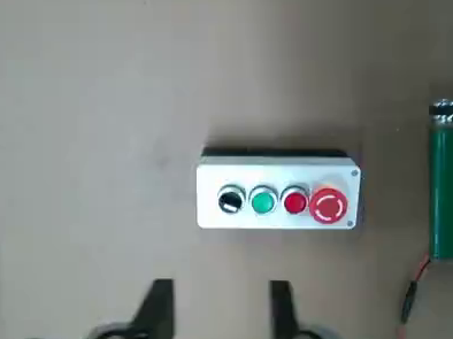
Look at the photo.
In this image, the depth of the control box is roughly 46 cm.
Physically, the control box is about 17 cm in length.
